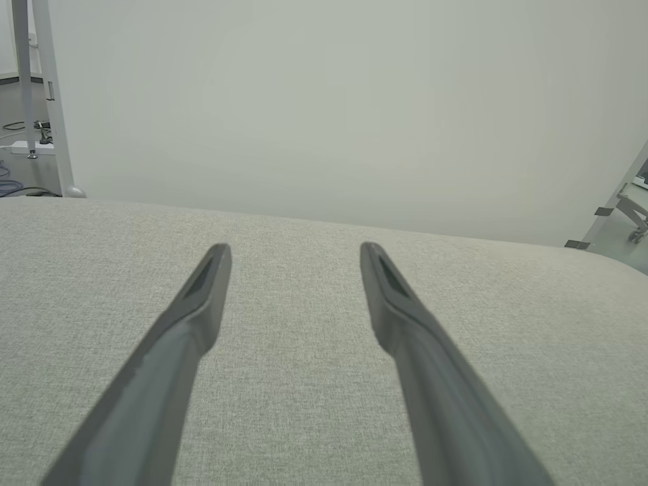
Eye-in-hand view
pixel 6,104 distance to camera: 173 cm
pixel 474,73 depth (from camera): 61 cm
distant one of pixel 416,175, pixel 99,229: pixel 416,175
